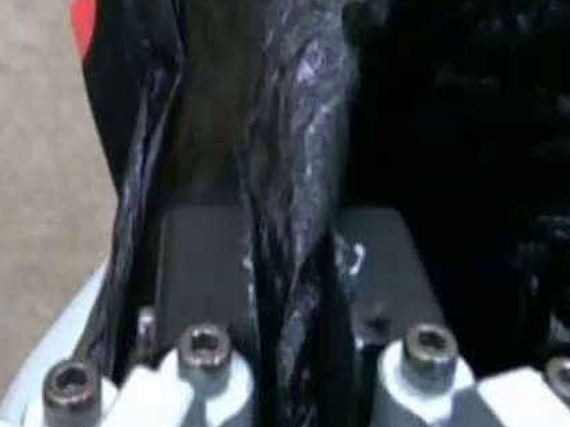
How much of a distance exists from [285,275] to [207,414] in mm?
23

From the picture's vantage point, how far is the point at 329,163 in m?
0.107

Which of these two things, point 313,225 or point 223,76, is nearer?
point 313,225

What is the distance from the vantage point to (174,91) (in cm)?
14.8

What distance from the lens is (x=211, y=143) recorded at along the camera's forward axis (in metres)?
0.129

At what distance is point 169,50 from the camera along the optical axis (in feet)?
0.499

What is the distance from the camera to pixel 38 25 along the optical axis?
60.9cm

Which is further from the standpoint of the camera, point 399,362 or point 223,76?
point 223,76

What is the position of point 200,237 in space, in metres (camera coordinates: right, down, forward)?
(-0.014, 0.003, 0.108)

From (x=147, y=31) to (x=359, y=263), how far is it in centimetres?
8.5

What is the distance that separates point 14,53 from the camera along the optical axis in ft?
1.909

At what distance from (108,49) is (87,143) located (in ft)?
1.307

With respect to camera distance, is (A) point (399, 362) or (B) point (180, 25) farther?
(B) point (180, 25)

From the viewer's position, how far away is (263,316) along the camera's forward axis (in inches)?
4.15

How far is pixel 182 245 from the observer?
0.106m

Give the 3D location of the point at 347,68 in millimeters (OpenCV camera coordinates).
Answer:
(10, -18, 112)

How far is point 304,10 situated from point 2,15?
566mm
